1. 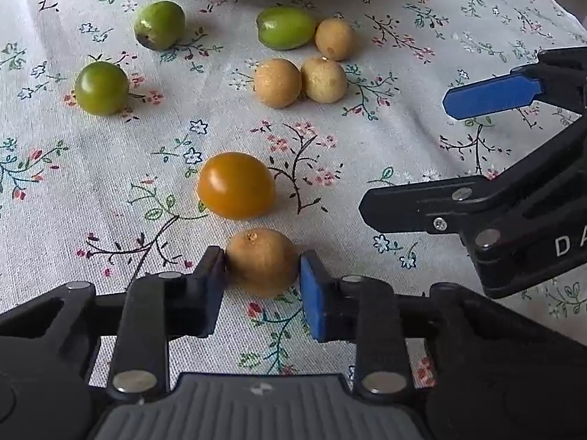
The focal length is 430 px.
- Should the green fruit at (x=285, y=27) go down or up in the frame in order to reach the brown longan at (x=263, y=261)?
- down
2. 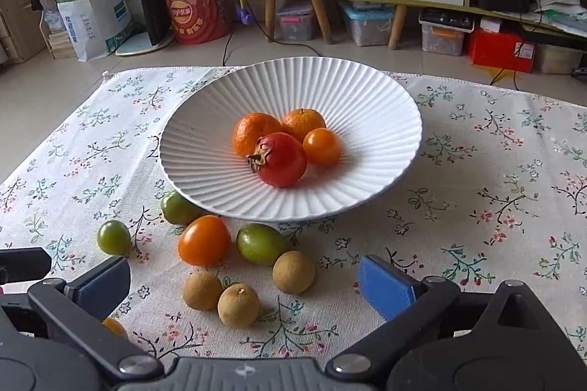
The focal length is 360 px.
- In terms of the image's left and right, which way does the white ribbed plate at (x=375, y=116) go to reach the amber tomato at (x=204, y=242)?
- left
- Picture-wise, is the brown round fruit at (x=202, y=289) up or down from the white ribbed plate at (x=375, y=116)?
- down
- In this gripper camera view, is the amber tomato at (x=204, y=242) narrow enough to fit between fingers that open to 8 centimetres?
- yep
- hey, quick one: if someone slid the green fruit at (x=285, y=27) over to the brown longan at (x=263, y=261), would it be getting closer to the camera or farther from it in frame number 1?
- closer
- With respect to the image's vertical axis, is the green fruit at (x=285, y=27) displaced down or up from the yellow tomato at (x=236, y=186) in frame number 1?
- up
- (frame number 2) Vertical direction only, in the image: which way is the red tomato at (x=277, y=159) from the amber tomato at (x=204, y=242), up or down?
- up
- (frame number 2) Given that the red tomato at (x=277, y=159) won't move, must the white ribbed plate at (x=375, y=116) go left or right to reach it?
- left
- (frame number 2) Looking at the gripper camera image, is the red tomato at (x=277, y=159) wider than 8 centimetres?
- nope
